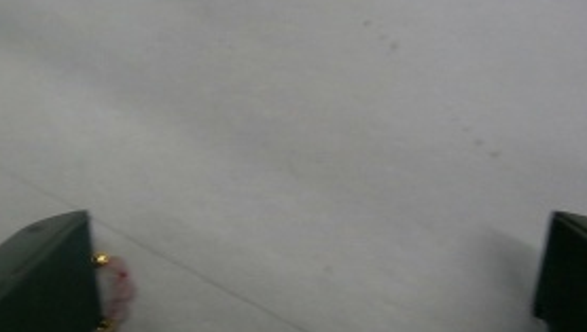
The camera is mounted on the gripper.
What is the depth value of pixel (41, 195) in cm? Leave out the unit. 10.0
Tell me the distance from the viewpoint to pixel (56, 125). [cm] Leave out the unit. 10.6
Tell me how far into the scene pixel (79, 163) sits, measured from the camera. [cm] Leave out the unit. 10.3
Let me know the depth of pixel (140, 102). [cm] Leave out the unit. 10.9
